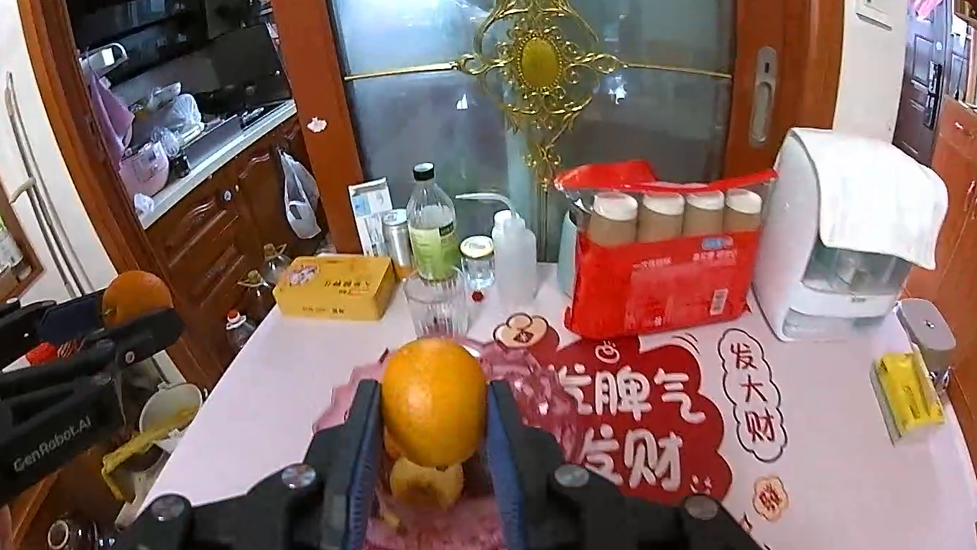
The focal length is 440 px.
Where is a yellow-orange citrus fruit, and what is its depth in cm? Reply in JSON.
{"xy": [432, 384], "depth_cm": 11.1}
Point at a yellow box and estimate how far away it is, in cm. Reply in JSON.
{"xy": [321, 286], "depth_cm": 68.0}
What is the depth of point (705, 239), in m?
0.48
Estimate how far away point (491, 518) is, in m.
0.38
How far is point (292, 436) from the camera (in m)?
0.51
